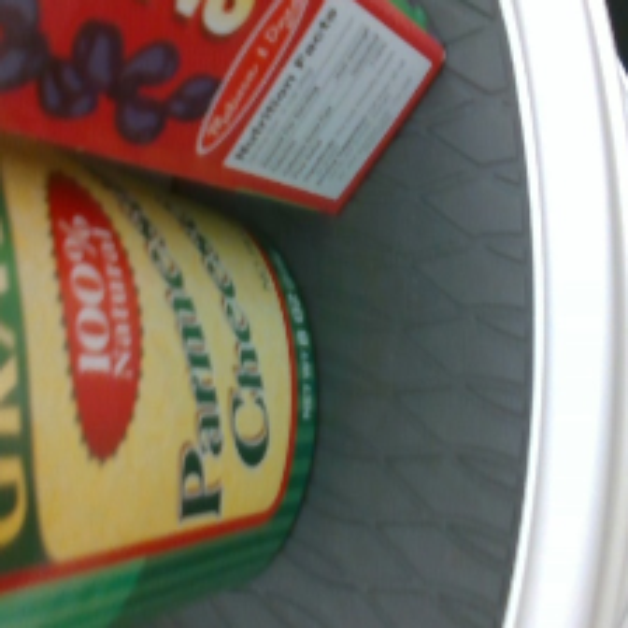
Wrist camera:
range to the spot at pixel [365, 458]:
15.5 cm.
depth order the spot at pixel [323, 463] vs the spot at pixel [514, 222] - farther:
The spot at pixel [323, 463].
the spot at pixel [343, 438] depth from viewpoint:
15.8 cm.
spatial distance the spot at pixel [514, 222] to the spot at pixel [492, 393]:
2.3 cm.
